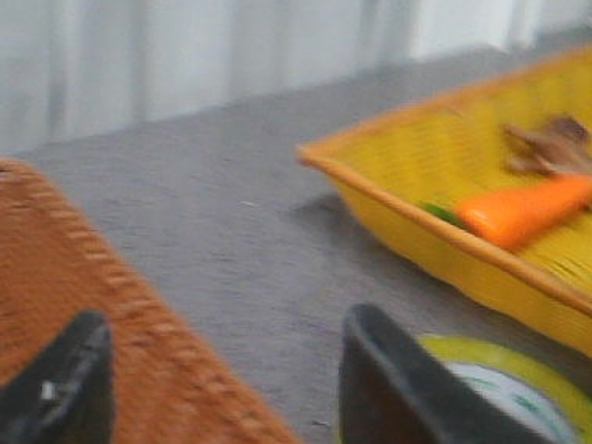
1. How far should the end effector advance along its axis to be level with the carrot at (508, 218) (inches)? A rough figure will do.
13 inches
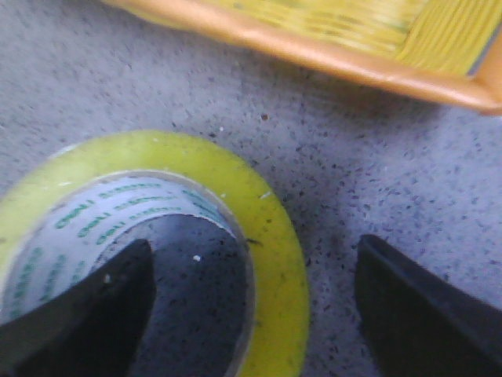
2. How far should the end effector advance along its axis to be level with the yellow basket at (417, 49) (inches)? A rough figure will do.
3 inches
